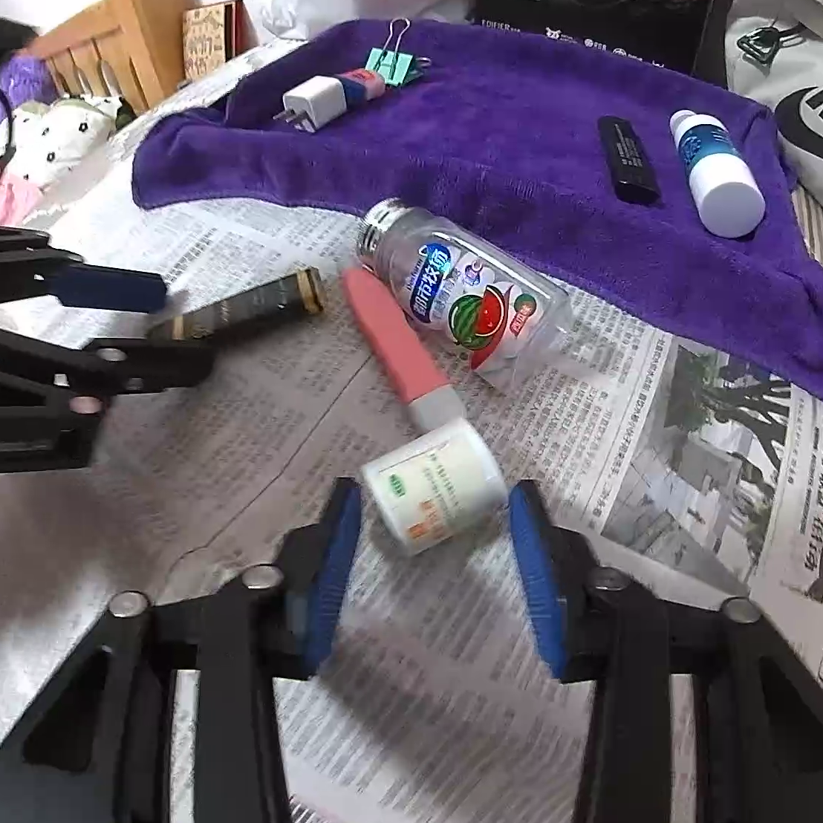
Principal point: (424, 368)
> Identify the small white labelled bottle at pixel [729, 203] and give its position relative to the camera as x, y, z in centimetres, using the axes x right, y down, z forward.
(13.9, -8.2, 17.3)
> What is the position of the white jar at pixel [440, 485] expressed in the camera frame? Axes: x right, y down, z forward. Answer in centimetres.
(0.1, 2.7, 11.3)
